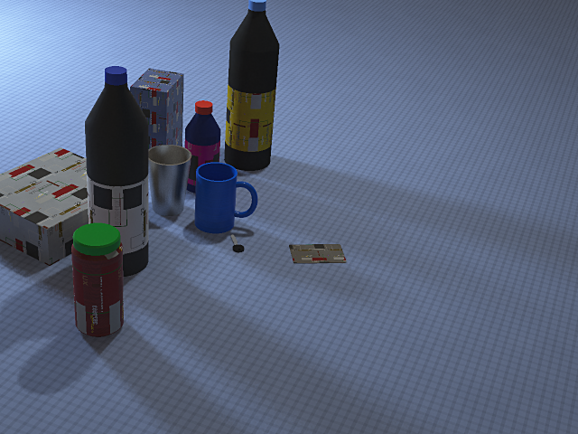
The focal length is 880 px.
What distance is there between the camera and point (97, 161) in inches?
48.10

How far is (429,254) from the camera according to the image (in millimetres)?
1440

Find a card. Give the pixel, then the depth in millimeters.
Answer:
(317, 253), 1414 millimeters

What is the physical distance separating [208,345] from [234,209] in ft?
1.027

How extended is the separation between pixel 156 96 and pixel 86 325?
0.494m

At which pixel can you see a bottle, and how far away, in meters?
(251, 91), 1.557 meters

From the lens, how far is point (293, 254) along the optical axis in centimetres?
140.5

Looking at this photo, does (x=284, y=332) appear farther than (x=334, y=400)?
Yes

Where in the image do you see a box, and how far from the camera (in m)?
(34, 205), 1.343 m

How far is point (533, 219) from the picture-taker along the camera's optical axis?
61.81 inches

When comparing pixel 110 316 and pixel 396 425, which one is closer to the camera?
pixel 396 425

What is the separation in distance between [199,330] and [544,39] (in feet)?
5.333

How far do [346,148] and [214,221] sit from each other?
42.6 centimetres

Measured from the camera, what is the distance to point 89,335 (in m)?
1.191

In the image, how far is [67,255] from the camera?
1.349 meters

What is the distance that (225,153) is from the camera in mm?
1652

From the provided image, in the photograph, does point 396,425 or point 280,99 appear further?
point 280,99

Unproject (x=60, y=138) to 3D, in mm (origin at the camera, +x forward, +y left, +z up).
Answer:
(1687, 437, 150)

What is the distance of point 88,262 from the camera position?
3.685 ft

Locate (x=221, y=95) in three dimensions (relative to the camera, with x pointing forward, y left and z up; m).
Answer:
(1.930, 0.148, 0.267)

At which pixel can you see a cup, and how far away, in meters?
(168,178), 1.430 meters
